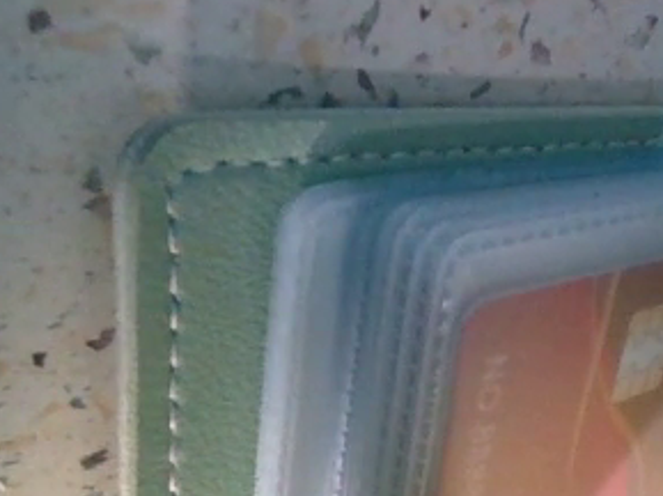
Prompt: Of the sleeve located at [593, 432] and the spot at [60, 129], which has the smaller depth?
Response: The spot at [60, 129].

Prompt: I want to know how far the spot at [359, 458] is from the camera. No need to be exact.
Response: ~8 centimetres.

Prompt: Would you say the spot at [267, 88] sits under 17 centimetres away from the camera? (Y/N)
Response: Y.

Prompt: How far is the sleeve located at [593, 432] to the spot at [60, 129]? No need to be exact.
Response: ~6 centimetres.

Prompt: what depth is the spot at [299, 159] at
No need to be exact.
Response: ~7 centimetres.

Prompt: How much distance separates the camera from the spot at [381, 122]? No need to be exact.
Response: ~7 centimetres.

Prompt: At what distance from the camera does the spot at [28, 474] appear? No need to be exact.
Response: ~7 centimetres.

